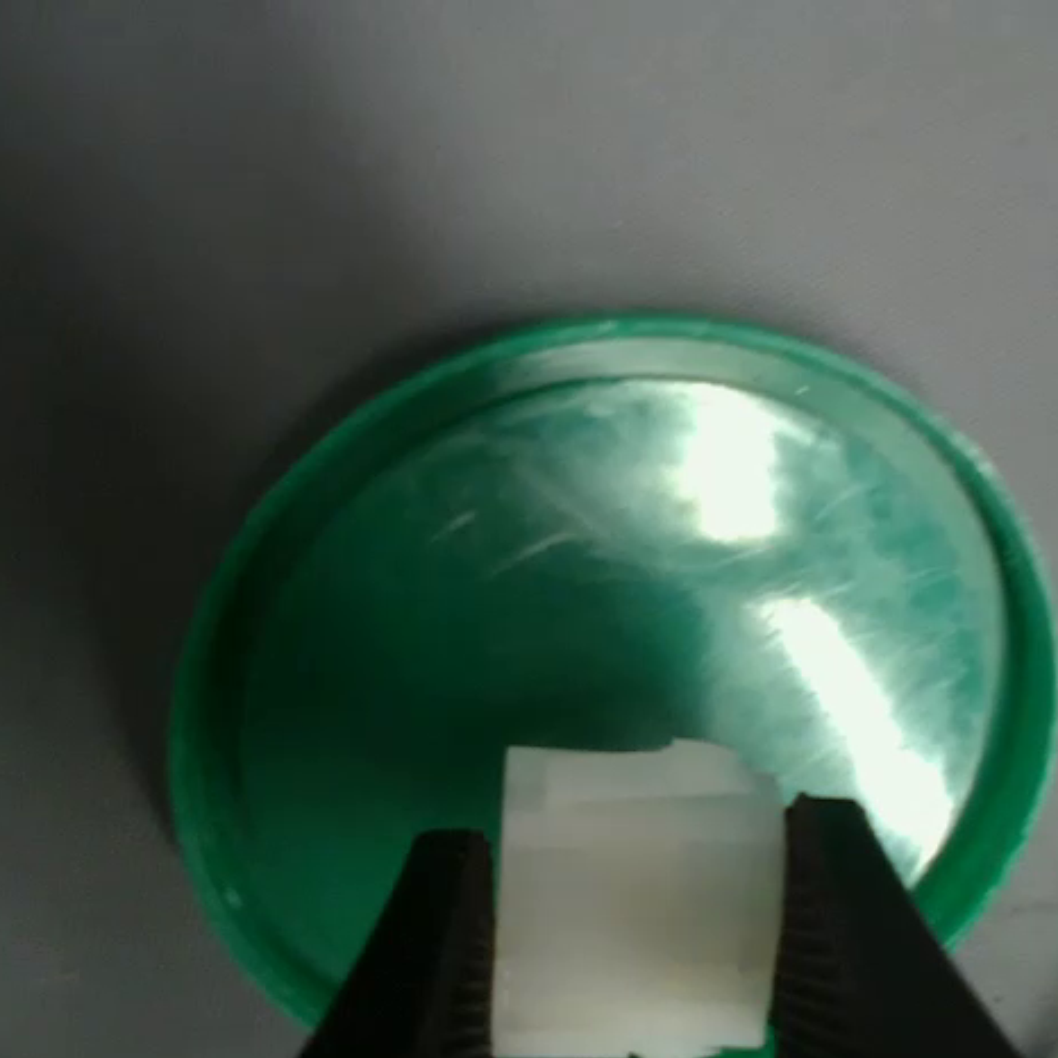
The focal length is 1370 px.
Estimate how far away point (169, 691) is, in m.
0.13
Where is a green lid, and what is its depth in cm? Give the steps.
Location: (616, 682)
Opposite edges: (173, 703), (1047, 598)
Size in pixels = √((1047 - 173)² + (703 - 598)²) = 880 px
Real size ≈ 8.3 cm
Distance from the camera = focal length × real size / size in pixels = 1370 × 8.3 / 880 = 12.9 cm
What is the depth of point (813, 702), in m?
0.13
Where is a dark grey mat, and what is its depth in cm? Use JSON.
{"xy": [73, 275], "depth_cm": 11.6}
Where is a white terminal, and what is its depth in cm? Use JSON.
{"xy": [630, 895], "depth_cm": 11.4}
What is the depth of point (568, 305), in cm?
11.9
